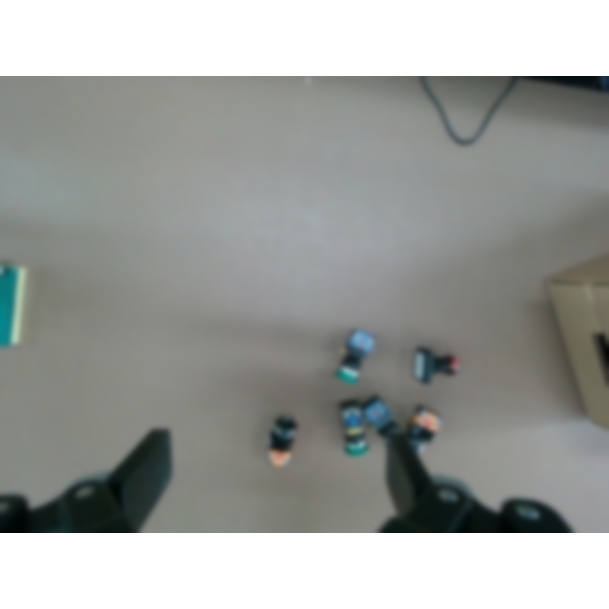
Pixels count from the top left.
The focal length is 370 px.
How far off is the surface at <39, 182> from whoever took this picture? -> roughly 548 mm
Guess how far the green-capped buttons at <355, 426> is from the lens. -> roughly 552 mm
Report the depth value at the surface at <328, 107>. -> roughly 541 mm
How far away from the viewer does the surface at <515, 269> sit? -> roughly 564 mm
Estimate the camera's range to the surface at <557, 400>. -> roughly 584 mm
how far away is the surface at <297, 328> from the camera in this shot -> roughly 571 mm
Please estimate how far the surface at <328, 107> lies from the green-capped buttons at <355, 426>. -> roughly 476 mm
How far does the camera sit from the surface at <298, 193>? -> roughly 552 mm
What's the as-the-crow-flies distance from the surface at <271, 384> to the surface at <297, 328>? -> roughly 98 mm
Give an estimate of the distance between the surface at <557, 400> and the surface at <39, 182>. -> roughly 871 mm
